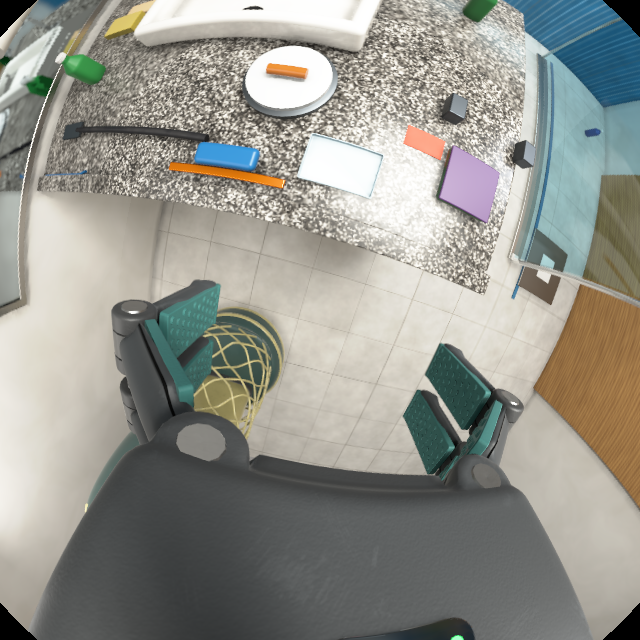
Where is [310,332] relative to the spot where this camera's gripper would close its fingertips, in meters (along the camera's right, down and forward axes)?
(-0.057, 0.053, 1.370)

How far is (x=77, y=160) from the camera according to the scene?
392 mm

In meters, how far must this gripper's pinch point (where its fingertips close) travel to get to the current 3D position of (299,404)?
1.655

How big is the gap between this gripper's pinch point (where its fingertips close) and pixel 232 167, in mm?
469

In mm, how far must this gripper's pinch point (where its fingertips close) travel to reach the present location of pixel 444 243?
491

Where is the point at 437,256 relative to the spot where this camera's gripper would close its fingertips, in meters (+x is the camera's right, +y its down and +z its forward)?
(0.243, -0.152, 0.358)

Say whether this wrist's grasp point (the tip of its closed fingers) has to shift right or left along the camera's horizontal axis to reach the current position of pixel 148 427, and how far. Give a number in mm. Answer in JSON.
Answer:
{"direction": "left", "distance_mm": 36}

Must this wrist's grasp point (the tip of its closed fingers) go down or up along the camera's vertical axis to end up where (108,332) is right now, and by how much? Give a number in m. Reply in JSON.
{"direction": "down", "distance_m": 0.046}

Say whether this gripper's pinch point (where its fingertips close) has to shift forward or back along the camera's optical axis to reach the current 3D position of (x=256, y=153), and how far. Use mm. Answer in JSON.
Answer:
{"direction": "forward", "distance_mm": 286}

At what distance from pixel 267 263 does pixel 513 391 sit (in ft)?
7.061

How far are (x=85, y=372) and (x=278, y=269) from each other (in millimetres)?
1184

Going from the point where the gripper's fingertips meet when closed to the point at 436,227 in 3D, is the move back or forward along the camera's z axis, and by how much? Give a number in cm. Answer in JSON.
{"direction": "forward", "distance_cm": 35.6}

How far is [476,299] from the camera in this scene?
142.2 cm

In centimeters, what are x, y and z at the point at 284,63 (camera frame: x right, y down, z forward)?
(-7.2, -51.9, 33.2)

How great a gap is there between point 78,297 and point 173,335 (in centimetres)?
121.8

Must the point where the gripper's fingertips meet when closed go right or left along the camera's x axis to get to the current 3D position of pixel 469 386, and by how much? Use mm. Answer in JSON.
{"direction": "right", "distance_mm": 61}

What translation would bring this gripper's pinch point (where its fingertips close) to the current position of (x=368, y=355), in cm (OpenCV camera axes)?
(29.6, 19.8, 142.2)

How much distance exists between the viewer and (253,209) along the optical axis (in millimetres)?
457

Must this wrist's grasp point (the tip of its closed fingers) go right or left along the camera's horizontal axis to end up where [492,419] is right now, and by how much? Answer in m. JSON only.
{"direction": "right", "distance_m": 0.053}

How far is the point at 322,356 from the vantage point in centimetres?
155.2
